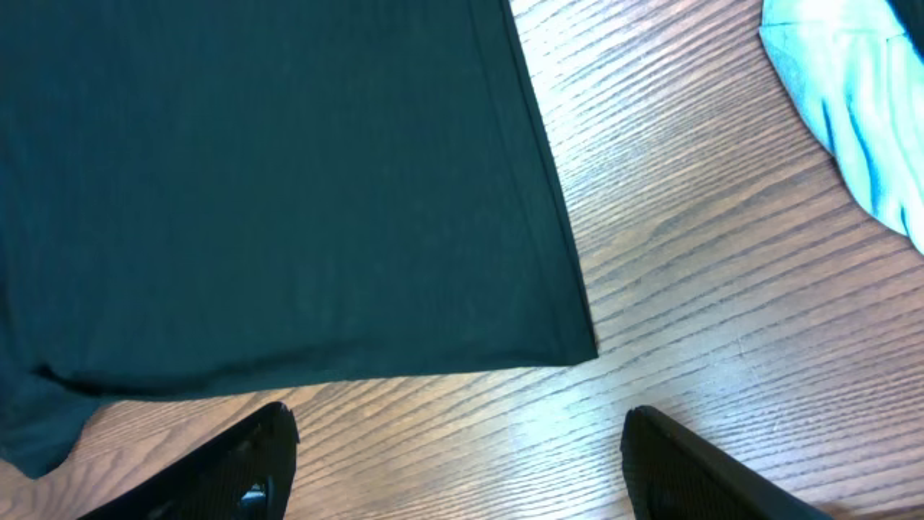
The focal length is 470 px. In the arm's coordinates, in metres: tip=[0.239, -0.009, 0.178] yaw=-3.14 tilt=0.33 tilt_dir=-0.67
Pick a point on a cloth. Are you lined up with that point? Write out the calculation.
Cloth: pixel (845, 58)
Where the gripper would land: (542, 247)
Gap right in the image ≈ 0.128 m
Gap up in the image ≈ 0.097 m
Image right, in the arm's axes = (cos(yaw), sin(yaw)) = (cos(-3.14), sin(-3.14)) = (-1.000, -0.002)
Image up, in the arm's axes = (-sin(yaw), cos(yaw)) = (0.002, -1.000)
Move = gap right * image right + gap up * image up = 0.128 * (-1.000, -0.002) + 0.097 * (0.002, -1.000) = (-0.128, -0.097) m
New position = tip + move = (0.239, -0.009) + (-0.128, -0.097) = (0.111, -0.106) m
Length of the move = sqrt((-0.128)^2 + (-0.097)^2) = 0.161 m
Lined up (within 0.02 m)? 0.161 >= 0.02, so no
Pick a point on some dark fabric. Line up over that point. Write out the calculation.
Dark fabric: pixel (283, 217)
Where the gripper would land: (542, 247)
Gap right in the image ≈ -0.174 m
Gap up in the image ≈ 0.010 m
Image right, in the arm's axes = (cos(yaw), sin(yaw)) = (cos(-3.14), sin(-3.14)) = (-1.000, -0.002)
Image up, in the arm's axes = (-sin(yaw), cos(yaw)) = (0.002, -1.000)
Move = gap right * image right + gap up * image up = -0.174 * (-1.000, -0.002) + 0.010 * (0.002, -1.000) = (0.174, -0.010) m
New position = tip + move = (0.239, -0.009) + (0.174, -0.010) = (0.413, -0.019) m
Length of the move = sqrt(0.174^2 + (-0.010)^2) = 0.174 m
Lined up to begin with (within 0.02 m)? 0.174 >= 0.02, so no
